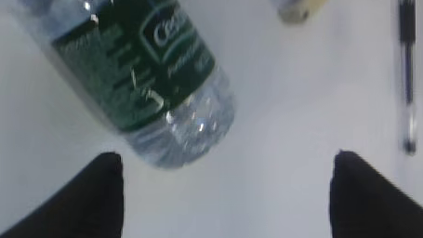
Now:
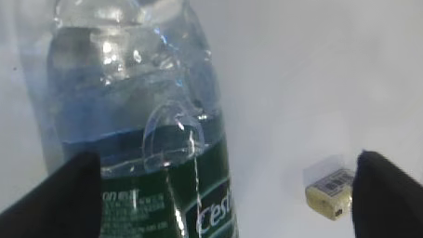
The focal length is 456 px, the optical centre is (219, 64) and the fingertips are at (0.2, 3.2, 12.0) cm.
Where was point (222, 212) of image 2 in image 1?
[175, 25]
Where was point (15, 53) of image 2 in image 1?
out of view
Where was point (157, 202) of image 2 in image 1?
[116, 30]
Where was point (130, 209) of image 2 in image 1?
[99, 44]
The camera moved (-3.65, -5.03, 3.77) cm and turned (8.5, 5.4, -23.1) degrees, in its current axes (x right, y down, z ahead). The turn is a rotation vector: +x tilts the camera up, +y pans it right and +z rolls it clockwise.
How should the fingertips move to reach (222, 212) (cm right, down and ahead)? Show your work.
Same point in image 1: (175, 25)
Lens distortion: small
Without the rotation = (175, 25) rotated by (-8.5, -5.4, 23.1) degrees = (138, 68)
Disparity in y = 68 − 212 = -144 px
Pixels from centre = 68 − 64 = 4 px
Depth = (focal length × move down − pixels from centre × move ahead) ÷ disparity = (456 × (-5.03) − 4 × 3.77) ÷ (-144) = (-2293.68 − 15.08) ÷ (-144) = -2308.76 ÷ (-144) = 16.0 cm
Right of the camera = (x − centre x) × depth ÷ focal length = (222 − 219) × 16.0 ÷ 456 = 0.1 cm
Down from the camera = (y − centre y) × depth ÷ focal length = (212 − 64) × 16.0 ÷ 456 = 5.2 cm
Offset = (right, down, depth) − fingertips = (0.1, 5.2, 16.0) − (0.2, 3.2, 12.0) = (-0.1, 2.0, 4.0) cm
Would closing now pinch that exact spot? no
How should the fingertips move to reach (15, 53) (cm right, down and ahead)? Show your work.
Same point in image 1: out of view, so can't triangulate
Depth by eye ≈ 17.1 cm
Right of the camera = (x − centre x) × depth ÷ focal length = (15 − 219) × 17.1 ÷ 456 = -7.7 cm
Down from the camera = (y − centre y) × depth ÷ focal length = (53 − 64) × 17.1 ÷ 456 = -0.4 cm
Offset = (right, down, depth) − fingertips = (-7.7, -0.4, 17.1) − (0.2, 3.2, 12.0) = (-7.9, -3.6, 5.1) cm
Would closing now pinch that exact spot? no
